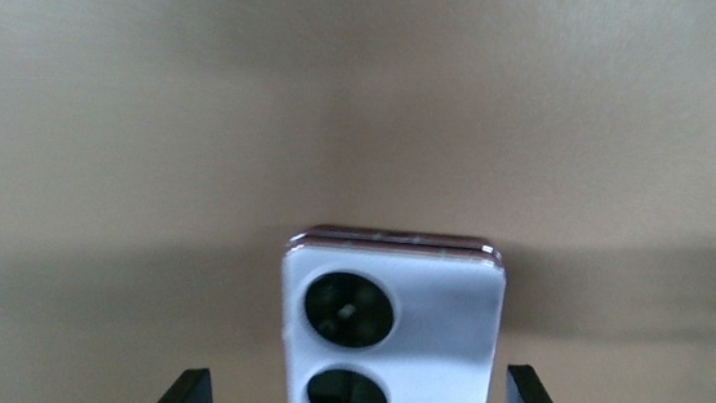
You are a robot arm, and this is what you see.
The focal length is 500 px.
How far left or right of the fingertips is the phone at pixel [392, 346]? Right: 1.1cm
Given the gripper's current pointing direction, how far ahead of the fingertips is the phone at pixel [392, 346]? Approximately 1.9cm
